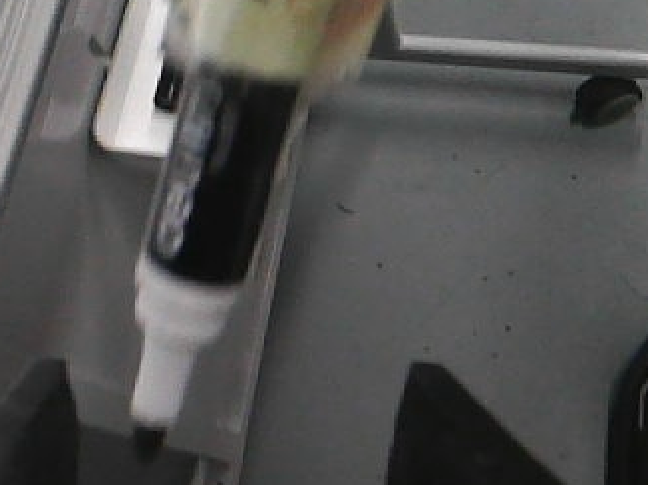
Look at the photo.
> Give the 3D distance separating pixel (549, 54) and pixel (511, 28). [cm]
10.7 centimetres
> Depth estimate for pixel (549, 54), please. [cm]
104.2 centimetres
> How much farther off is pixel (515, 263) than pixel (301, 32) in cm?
94.8 centimetres
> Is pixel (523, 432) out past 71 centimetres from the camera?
yes
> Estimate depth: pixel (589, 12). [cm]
112.7 centimetres
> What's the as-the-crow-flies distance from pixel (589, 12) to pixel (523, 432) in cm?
47.1 centimetres
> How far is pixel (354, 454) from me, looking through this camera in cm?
103.3 centimetres
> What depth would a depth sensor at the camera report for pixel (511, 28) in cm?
113.5 centimetres
